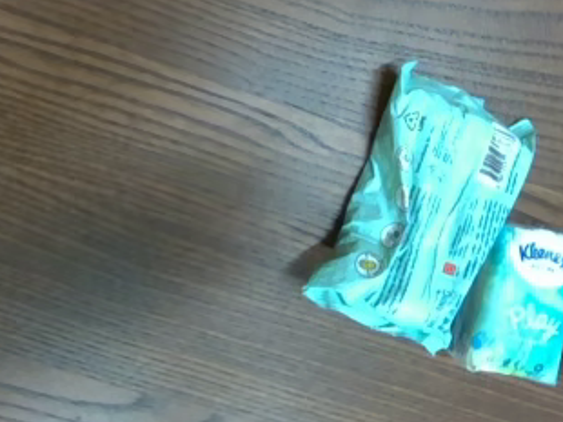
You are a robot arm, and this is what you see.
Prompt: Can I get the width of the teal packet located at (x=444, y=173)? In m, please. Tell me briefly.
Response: The span of the teal packet located at (x=444, y=173) from edge to edge is 0.069 m.

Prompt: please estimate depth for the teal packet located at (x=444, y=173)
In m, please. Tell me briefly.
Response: From the lens, the teal packet located at (x=444, y=173) is about 0.273 m away.

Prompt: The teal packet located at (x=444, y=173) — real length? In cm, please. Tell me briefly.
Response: The physical length of the teal packet located at (x=444, y=173) comes to roughly 11.9 cm.

